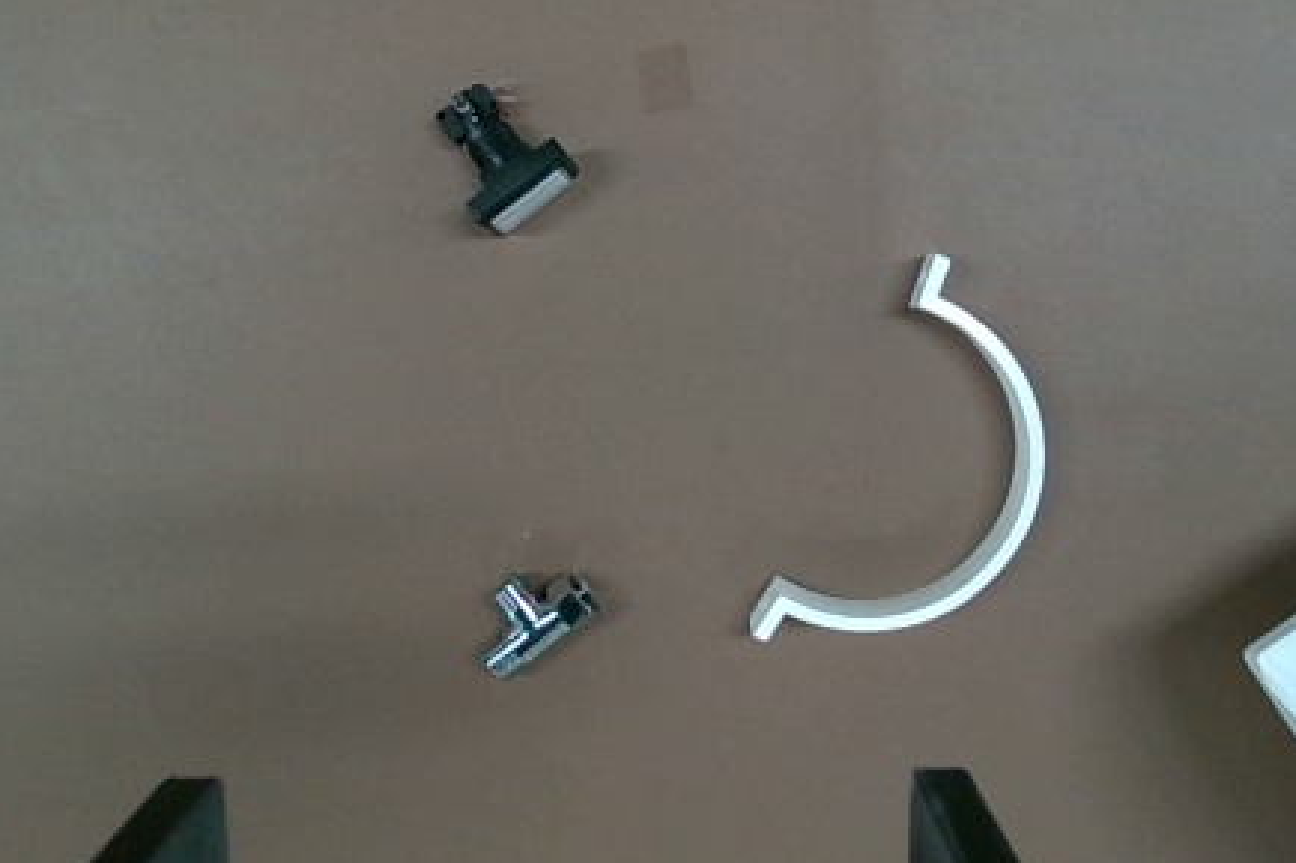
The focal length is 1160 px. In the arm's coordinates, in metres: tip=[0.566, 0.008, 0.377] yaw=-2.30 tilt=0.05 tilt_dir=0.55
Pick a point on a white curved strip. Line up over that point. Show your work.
White curved strip: at (789, 601)
Going straight down, the gripper lands at: (664, 433)
Error right in the image: about 0.057 m
Error up in the image: about -0.078 m
Image right, in the arm's axes = (cos(yaw), sin(yaw)) = (cos(-2.30), sin(-2.30)) = (-0.666, -0.746)
Image up, in the arm's axes = (-sin(yaw), cos(yaw)) = (0.746, -0.666)
Move = error right * image right + error up * image up = 0.057 * (-0.666, -0.746) + (-0.078) * (0.746, -0.666) = (-0.096, 0.009) m
New position = tip + move = (0.566, 0.008) + (-0.096, 0.009) = (0.470, 0.017) m
Distance to move = sqrt((-0.096)^2 + 0.009^2) = 0.096 m
Already lined up (within 0.02 m)? 0.096 >= 0.02, so no
